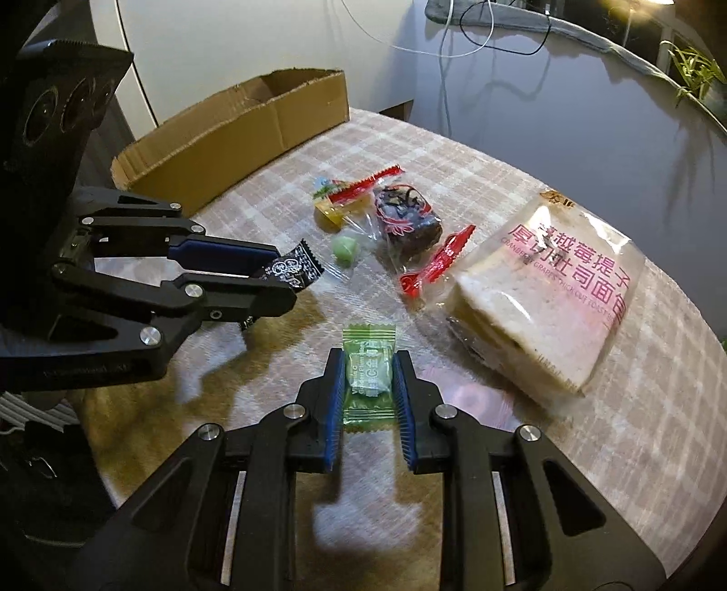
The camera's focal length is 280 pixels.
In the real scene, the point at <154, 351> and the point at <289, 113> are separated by 243 mm, point to point.
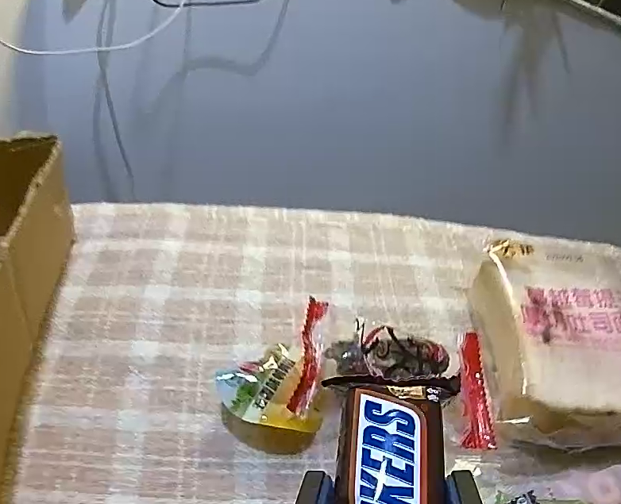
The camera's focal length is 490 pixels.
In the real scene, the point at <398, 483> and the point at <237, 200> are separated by 700 mm, point to point.
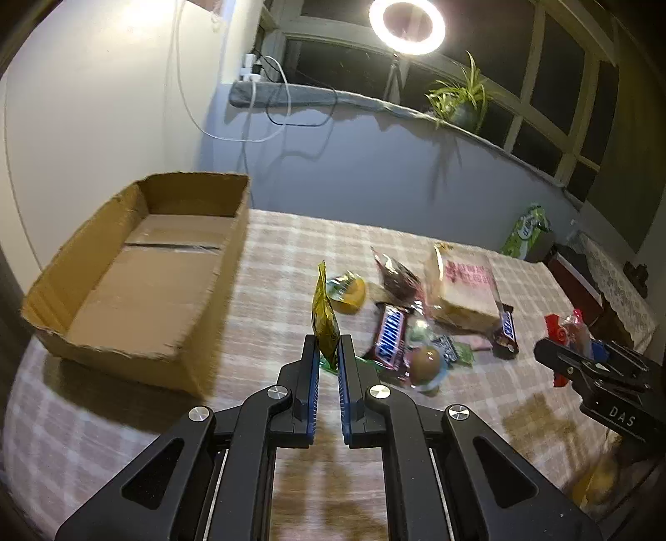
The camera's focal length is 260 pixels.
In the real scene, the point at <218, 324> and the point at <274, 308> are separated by 58 mm, point to point.
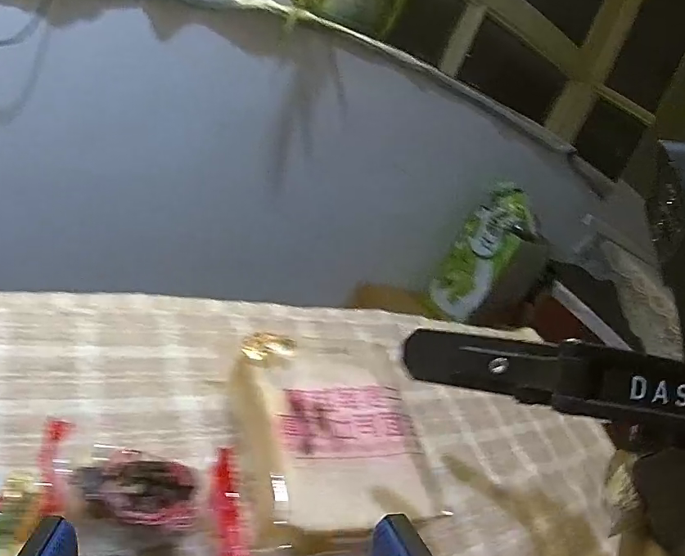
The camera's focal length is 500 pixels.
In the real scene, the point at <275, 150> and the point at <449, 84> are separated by 323 mm, point to point.
